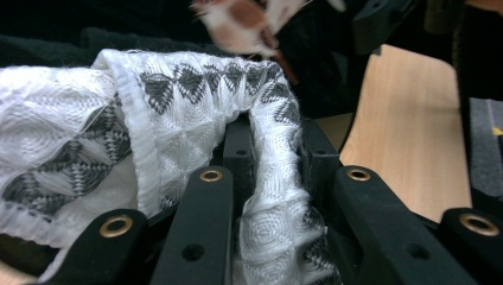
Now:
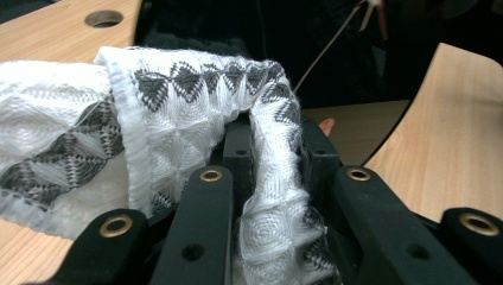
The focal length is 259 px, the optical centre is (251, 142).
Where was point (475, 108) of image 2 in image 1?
[427, 115]
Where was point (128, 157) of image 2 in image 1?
moved
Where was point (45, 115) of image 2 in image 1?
moved
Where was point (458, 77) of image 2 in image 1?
[411, 84]
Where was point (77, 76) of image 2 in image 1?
moved
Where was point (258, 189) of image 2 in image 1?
moved
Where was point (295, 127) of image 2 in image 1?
on the gripper
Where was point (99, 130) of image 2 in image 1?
moved
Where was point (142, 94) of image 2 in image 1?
moved
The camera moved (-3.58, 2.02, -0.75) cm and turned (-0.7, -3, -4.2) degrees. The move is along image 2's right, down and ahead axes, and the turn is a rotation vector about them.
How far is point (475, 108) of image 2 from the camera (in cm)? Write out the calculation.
Same point in image 1: (427, 115)
Lens distortion: small
With the camera's turn undone = (427, 115) rotated by (0.7, 3, 4.2) degrees = (449, 125)
Shift in x = 449 - 475 = -26 px
Pixels from centre = 449 - 251 = 198 px
Depth = (focal length · move right - pixels from centre · move ahead) / shift = (259 · (-3.58) - 198 · (-0.75)) / (-26) = (-927.22 - (-148.5)) / (-26) = -778.72 / (-26) = 30.0 cm
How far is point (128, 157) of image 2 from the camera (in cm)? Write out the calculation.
Same point in image 1: it moved, so can't triangulate
Depth by eye ≈ 7.6 cm
